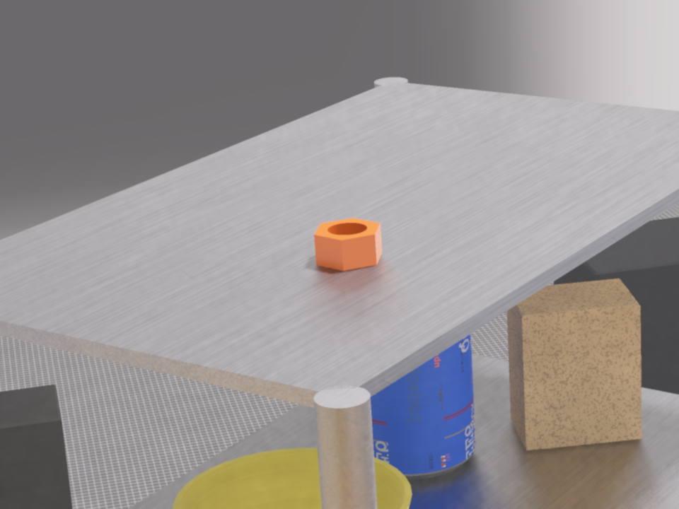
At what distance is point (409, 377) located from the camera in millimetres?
919

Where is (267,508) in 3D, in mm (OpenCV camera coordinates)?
(-35, 123, 894)

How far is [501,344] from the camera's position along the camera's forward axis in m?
4.736

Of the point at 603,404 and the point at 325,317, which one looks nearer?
the point at 325,317

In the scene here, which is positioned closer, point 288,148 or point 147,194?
point 147,194

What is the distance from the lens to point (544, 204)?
0.831 meters

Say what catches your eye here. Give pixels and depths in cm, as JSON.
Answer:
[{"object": "nut", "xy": [348, 244], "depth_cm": 75.9}]

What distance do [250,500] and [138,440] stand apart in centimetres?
346.1

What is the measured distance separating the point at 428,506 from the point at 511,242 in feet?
0.607

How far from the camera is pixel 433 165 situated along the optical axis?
2.960 ft

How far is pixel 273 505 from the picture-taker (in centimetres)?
89.6

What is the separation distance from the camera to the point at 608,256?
349.9 cm

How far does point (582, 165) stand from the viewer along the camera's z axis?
88.5 centimetres

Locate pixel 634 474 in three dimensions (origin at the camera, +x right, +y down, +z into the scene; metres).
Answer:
(0.149, 0.111, 0.931)

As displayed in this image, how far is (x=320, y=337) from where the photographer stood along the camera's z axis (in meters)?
0.693

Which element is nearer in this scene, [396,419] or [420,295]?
[420,295]

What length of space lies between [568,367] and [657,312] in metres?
2.561

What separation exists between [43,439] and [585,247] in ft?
6.939
